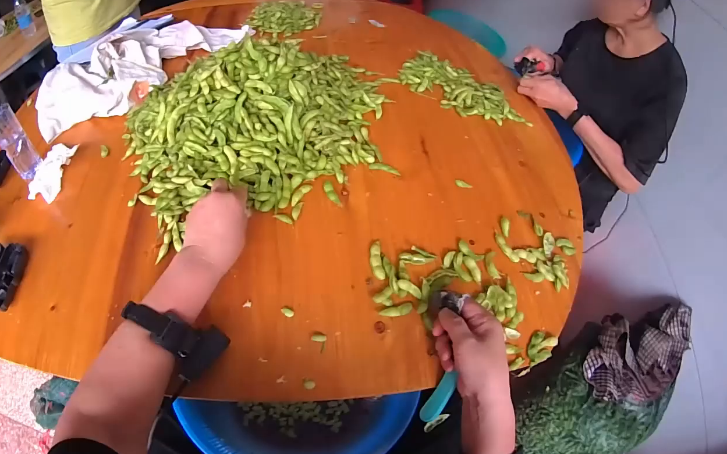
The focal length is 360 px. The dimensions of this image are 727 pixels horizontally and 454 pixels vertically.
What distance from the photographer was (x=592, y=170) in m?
0.80

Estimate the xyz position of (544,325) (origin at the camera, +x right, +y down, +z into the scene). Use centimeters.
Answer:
(25.7, 14.1, 44.6)

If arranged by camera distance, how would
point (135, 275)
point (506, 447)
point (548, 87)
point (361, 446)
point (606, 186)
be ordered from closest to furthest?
point (506, 447)
point (135, 275)
point (361, 446)
point (548, 87)
point (606, 186)

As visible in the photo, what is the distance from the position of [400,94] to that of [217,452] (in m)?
0.71

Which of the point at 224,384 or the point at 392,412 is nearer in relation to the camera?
the point at 224,384

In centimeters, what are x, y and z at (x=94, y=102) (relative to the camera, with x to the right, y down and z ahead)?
(-51.3, -23.2, 51.4)

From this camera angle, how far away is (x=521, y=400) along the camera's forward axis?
0.86m

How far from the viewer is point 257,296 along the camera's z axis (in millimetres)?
416

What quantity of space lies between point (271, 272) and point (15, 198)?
514 mm

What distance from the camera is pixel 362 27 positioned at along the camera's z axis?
84.1 cm

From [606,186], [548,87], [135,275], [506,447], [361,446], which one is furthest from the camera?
[606,186]

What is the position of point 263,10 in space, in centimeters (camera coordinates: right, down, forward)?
(-26.4, -58.9, 81.9)

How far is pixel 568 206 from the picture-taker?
22.88 inches

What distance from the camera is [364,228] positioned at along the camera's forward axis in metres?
0.49

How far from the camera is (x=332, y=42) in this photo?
0.78 metres

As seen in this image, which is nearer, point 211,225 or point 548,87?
point 211,225

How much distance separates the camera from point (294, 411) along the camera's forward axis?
0.62m

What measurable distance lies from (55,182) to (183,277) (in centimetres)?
35.8

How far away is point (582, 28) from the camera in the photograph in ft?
2.48

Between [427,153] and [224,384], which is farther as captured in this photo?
[427,153]

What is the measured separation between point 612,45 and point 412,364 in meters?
0.84

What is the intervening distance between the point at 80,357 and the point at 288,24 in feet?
2.77

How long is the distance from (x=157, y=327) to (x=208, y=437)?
296mm
